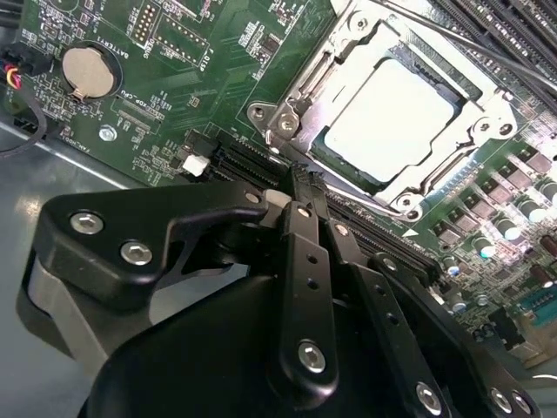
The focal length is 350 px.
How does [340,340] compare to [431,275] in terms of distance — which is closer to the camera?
[340,340]

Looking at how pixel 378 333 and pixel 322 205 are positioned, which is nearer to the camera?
pixel 378 333

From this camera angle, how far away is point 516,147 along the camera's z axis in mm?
156

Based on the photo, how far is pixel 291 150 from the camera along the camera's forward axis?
15.5 centimetres

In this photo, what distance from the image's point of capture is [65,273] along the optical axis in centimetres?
6.6

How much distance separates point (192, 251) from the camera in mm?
103

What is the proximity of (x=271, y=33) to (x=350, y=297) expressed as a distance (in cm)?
10.2

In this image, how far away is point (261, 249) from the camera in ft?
0.37

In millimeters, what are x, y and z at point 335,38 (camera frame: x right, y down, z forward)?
(22, -63, 128)

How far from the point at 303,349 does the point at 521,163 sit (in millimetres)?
151

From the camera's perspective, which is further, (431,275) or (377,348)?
(431,275)

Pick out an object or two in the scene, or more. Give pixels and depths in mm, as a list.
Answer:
- cpu cover (305, 91): 139 mm

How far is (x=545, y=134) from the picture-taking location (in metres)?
0.15

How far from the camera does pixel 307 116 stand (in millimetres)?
143

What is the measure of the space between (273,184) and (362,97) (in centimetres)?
5.6

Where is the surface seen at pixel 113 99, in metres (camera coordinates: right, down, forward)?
(-0.071, -0.047, 0.148)

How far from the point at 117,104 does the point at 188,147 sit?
0.113 feet

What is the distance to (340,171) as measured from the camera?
16.2 cm
